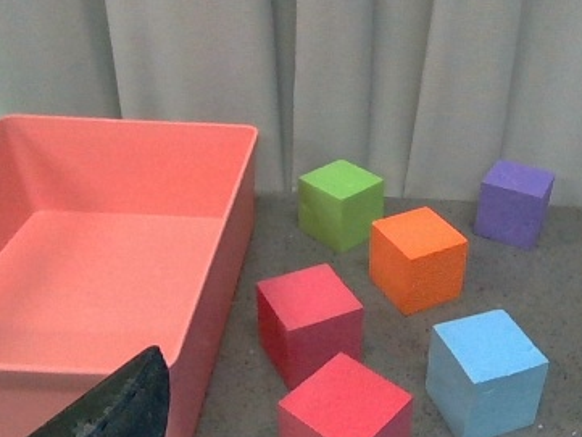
### Let me know the depth of the spot at pixel 494,60. (in cm) Answer in JSON.
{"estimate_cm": 61.5}

### Which of the spot at pixel 215,363 and the spot at pixel 363,216 is at the greater distance from the camera? Answer in JSON.
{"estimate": "spot at pixel 363,216"}

### camera to the spot at pixel 318,208 distance pls
(in cm) Answer in JSON.
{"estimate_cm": 62.0}

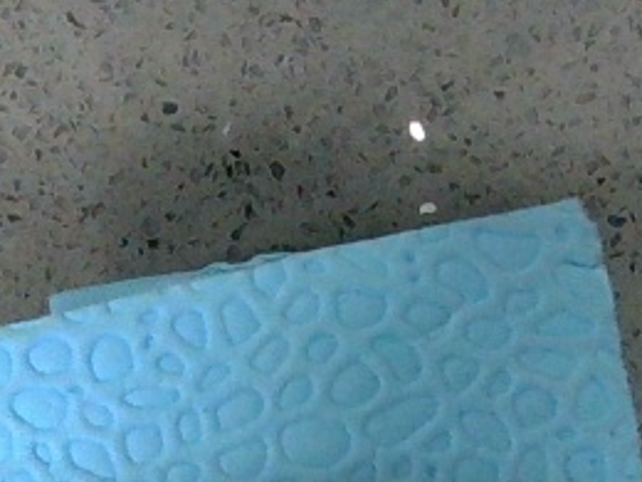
### Let me know the depth of the spot at pixel 53,463. (in cm) Answer in JSON.
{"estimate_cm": 7.8}

### Which of the spot at pixel 25,201 and the spot at pixel 593,243 is at the greater distance from the camera? Answer in JSON.
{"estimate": "spot at pixel 25,201"}

### camera to the spot at pixel 576,409 distance pls
(in cm) Answer in JSON.
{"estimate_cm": 8.3}

